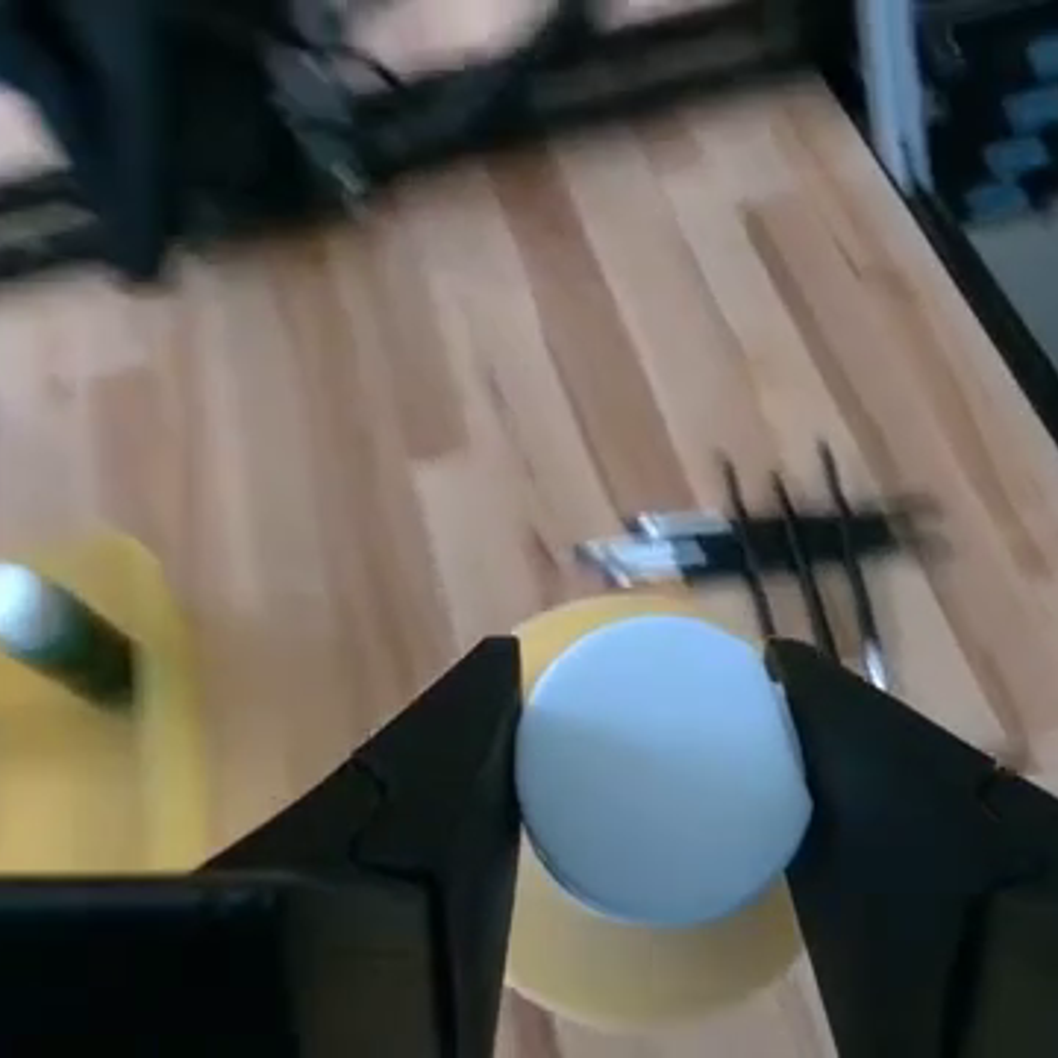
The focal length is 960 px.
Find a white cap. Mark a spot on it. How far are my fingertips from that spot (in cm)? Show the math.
Where the fingertips would meet: pixel (653, 704), depth ≈ 11.0 cm
White cap: pixel (665, 806), depth ≈ 8.2 cm
Forward = object depth − fingertip depth = 8.2 − 11.0 = -2.8 cm
Right of the fingertips ≈ -0.1 cm
Down from the fingertips ≈ 0.4 cm
Total distance = √(forward² + right² + down²) = √((-2.8)² + (-0.1)² + 0.4²) = 2.8 cm
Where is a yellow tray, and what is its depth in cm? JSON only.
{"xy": [72, 789], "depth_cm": 42.8}
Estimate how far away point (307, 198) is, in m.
0.576
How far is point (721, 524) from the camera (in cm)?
46.5
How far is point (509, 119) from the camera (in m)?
0.587
